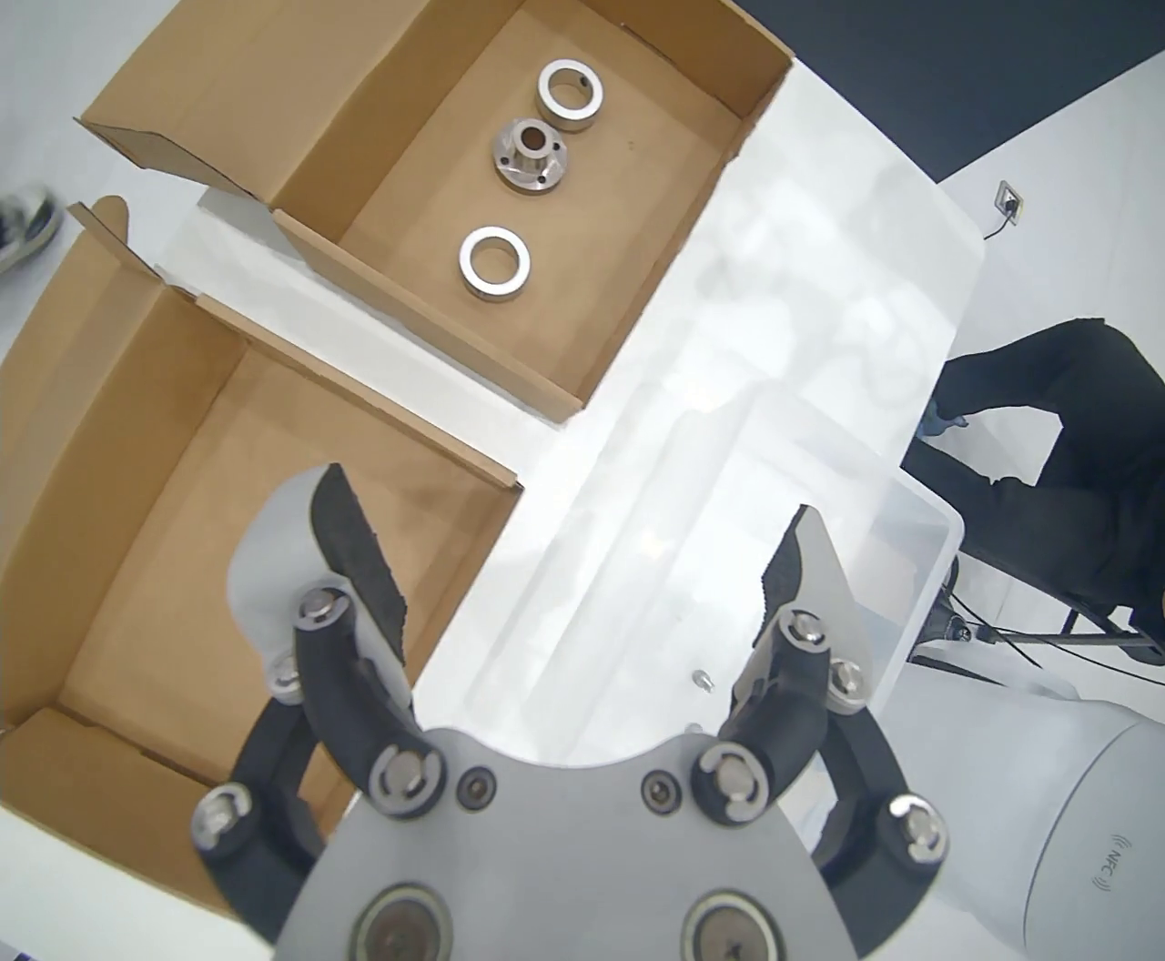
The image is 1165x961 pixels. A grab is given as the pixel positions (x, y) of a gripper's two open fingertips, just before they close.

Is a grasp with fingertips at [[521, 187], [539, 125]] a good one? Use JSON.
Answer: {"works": true}

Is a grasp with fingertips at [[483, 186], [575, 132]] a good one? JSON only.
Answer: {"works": true}

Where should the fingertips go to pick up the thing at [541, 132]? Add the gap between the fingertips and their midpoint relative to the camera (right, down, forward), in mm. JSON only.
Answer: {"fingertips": [[515, 200], [545, 114]], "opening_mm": 76, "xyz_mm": [-28, -251, 323]}

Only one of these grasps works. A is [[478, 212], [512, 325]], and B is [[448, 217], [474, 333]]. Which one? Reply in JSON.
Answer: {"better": "A", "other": "slips"}

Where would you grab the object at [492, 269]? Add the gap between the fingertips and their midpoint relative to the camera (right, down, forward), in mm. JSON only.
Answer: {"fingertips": [[446, 262], [541, 275]], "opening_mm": 70, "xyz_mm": [-54, -161, 320]}

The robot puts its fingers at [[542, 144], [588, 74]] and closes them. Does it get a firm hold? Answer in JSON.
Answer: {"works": false, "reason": "blocked"}

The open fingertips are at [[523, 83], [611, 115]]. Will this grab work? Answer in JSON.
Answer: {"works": true}

